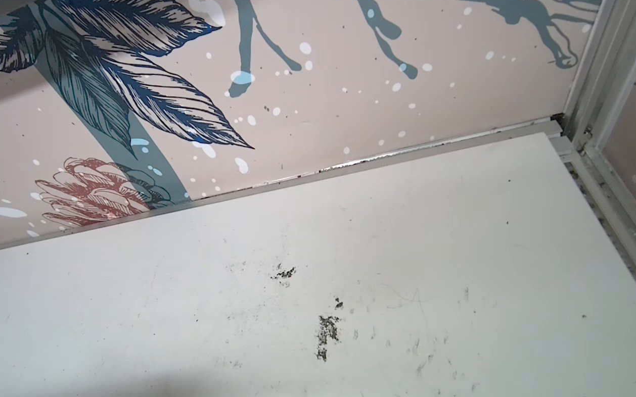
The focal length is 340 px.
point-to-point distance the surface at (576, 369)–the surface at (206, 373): 0.35m
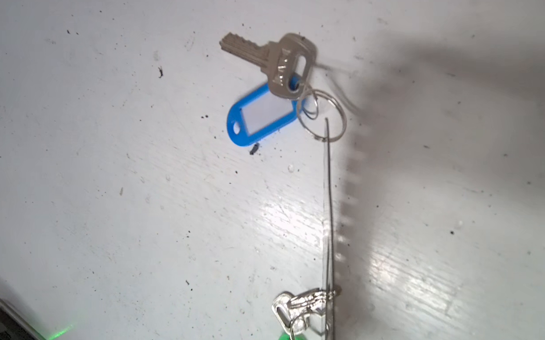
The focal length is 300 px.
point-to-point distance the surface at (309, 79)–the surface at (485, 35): 0.07m
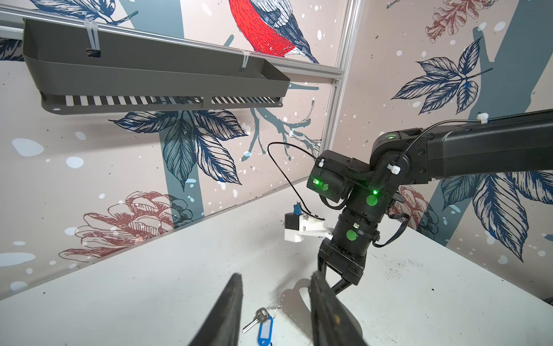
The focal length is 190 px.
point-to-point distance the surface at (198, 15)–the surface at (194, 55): 0.10m
